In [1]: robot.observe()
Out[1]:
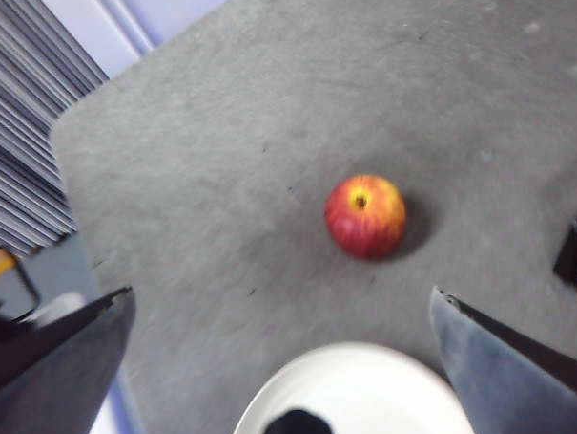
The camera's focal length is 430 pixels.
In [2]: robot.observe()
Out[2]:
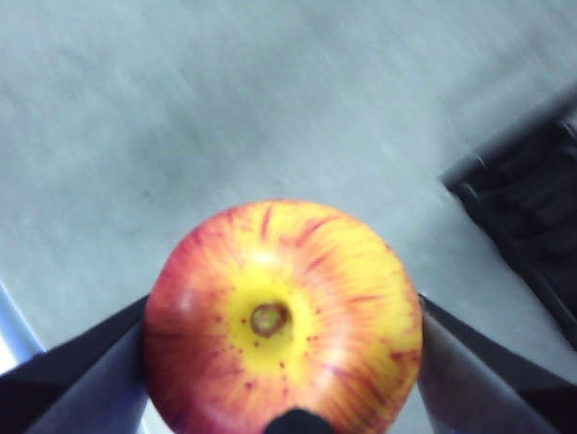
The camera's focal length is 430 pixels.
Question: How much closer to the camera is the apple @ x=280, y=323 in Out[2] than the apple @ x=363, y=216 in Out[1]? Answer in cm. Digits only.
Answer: 27.0

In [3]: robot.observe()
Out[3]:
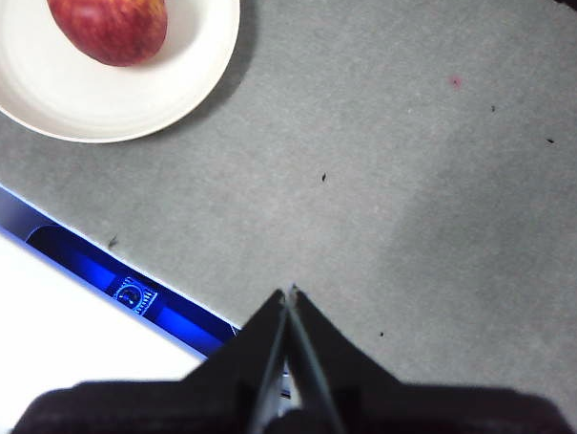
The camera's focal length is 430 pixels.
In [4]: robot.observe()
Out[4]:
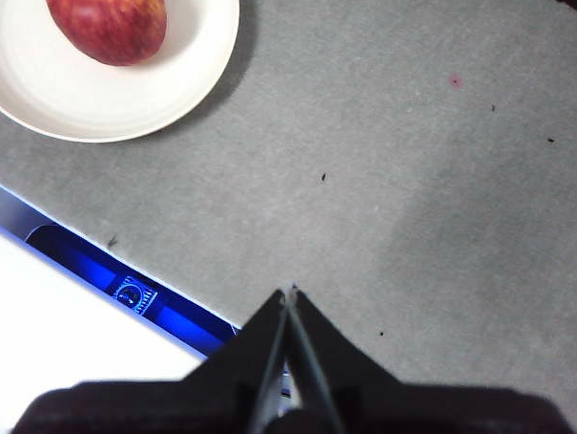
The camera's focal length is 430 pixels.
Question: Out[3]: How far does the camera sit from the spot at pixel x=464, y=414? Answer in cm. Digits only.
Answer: 4.7

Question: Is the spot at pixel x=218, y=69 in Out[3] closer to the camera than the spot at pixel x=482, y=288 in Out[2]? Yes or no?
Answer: Yes.

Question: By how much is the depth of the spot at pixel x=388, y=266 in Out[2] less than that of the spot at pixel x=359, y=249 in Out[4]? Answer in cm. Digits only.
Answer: 23.1

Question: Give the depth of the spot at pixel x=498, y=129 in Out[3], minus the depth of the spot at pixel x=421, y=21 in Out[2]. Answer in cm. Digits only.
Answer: -6.4

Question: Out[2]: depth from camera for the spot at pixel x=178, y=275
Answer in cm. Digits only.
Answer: 9.9

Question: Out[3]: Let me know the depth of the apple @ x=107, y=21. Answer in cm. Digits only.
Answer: 26.8

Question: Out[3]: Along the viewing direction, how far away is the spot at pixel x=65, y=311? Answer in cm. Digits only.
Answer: 31.2

